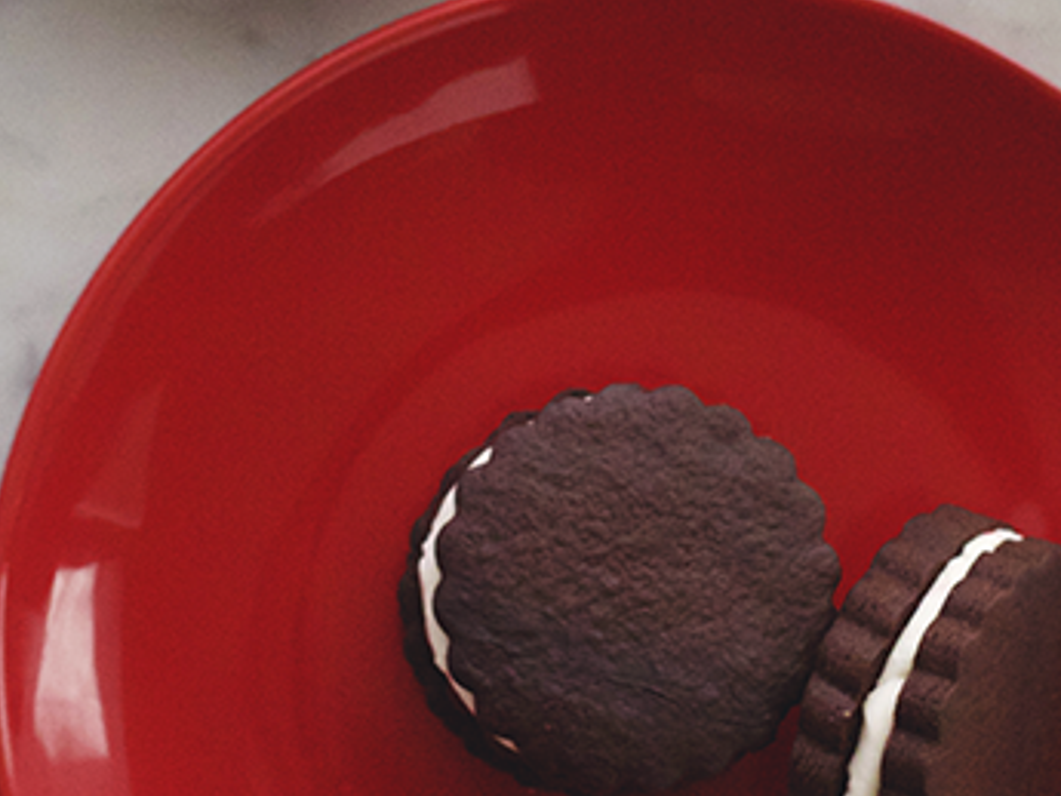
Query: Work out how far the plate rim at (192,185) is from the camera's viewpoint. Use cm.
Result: 35.2 centimetres
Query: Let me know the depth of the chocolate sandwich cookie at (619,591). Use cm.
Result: 34.8 centimetres
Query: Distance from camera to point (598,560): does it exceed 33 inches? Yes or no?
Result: no
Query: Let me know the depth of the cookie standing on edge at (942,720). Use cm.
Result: 34.4 centimetres
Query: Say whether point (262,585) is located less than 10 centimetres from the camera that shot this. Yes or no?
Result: no
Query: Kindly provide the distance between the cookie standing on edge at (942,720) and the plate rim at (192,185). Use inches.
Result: 5.1 inches
